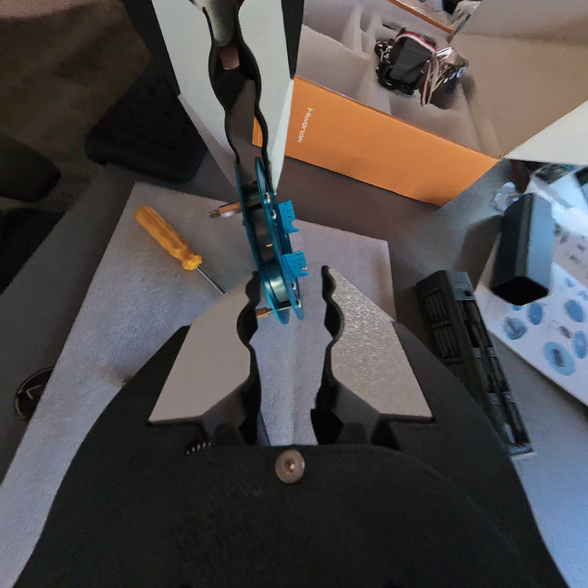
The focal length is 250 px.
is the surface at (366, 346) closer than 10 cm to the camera Yep
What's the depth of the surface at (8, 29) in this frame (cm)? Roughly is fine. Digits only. 118
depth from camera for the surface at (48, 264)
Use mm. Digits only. 196
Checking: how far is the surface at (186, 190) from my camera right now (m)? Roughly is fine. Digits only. 0.26
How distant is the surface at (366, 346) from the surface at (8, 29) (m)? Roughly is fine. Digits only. 2.19
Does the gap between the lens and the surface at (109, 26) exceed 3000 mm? Nope
